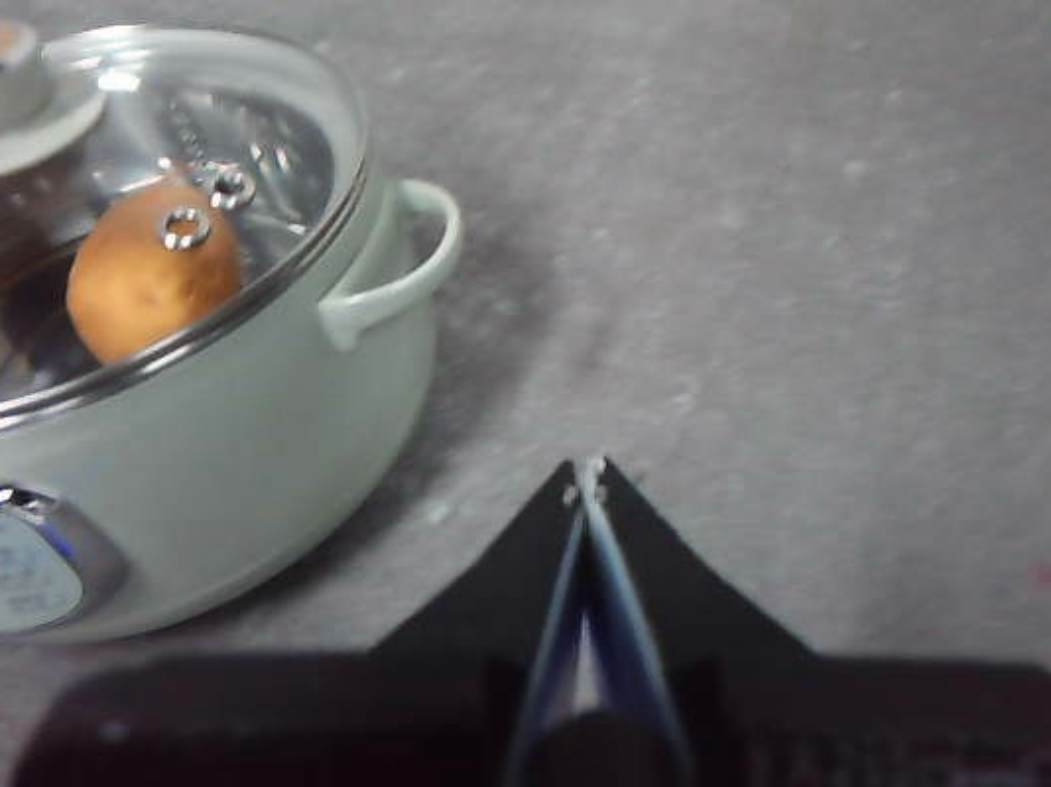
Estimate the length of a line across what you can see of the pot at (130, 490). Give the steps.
Real size ≈ 24.6 cm
Edge pixels: (200, 32), (200, 610)
Size in pixels = 610 - 32 = 578 px
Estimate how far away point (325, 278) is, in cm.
29.5
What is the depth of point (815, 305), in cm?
44.3
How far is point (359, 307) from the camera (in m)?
0.294
